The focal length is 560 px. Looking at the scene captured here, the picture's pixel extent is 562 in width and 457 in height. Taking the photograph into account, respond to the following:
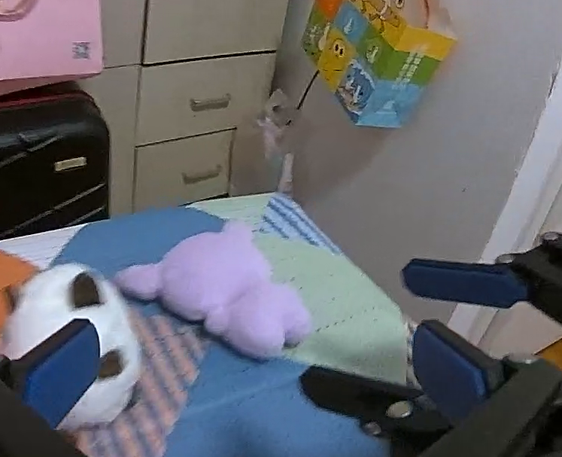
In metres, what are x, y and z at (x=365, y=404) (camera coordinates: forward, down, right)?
(0.180, 0.059, 0.028)

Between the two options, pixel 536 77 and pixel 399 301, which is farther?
pixel 399 301

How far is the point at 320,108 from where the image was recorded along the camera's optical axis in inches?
47.59

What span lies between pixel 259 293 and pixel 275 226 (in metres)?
0.124

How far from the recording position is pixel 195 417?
293 millimetres

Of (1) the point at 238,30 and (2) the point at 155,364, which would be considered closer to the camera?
(2) the point at 155,364

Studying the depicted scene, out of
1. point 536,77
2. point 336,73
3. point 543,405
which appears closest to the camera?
point 543,405

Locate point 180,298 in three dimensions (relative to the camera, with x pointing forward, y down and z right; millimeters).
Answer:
(333, 42, -60)

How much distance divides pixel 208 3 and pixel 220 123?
0.300 meters

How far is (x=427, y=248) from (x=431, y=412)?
88.4cm

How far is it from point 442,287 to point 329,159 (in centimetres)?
99.2

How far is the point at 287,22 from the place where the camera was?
123.1 centimetres

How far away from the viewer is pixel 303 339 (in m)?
0.337

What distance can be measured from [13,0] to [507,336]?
3.722 ft

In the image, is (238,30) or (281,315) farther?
(238,30)

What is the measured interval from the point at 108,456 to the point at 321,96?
1030mm

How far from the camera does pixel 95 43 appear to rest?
80.0 centimetres

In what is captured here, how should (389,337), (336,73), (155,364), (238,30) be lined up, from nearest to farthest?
(155,364) < (389,337) < (336,73) < (238,30)

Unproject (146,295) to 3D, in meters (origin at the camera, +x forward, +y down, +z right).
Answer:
(0.340, 0.042, -0.083)

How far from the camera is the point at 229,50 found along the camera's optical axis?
1.174 meters

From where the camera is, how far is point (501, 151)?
2.742ft

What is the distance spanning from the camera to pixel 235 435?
0.288 meters

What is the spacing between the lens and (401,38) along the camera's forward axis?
32.16 inches
